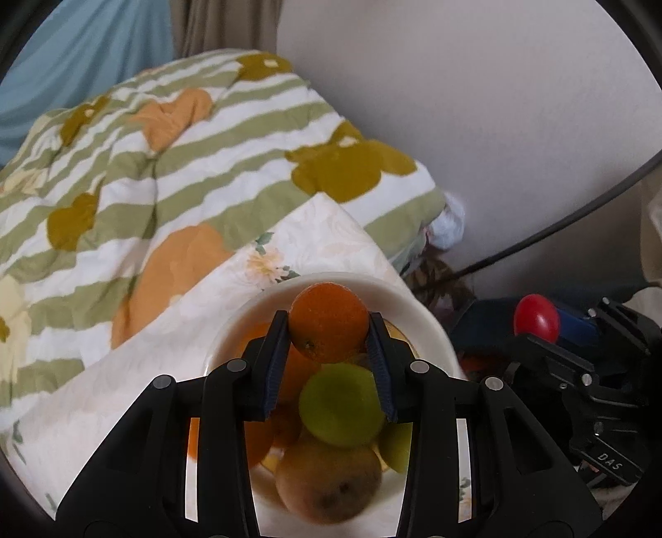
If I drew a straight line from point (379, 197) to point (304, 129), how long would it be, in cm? Close to 28.9cm.
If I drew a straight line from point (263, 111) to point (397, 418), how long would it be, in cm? Close to 65.3cm.
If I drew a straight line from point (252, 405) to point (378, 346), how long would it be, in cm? Close to 5.1cm.
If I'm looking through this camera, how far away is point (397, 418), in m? That's 0.062m.
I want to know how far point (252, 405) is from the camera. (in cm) Depth: 6.3cm.
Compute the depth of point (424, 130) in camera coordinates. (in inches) I'd say 23.9in.
